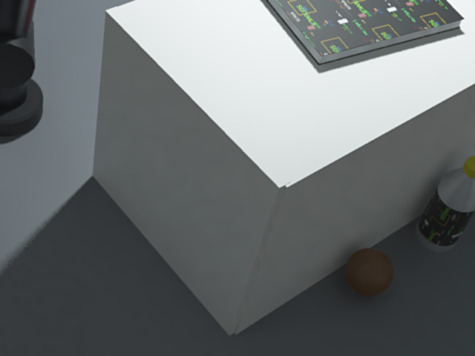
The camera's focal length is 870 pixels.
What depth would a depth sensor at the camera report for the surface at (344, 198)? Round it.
41 inches
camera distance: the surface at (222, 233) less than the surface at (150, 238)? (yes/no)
Yes
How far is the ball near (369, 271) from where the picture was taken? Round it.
46 inches
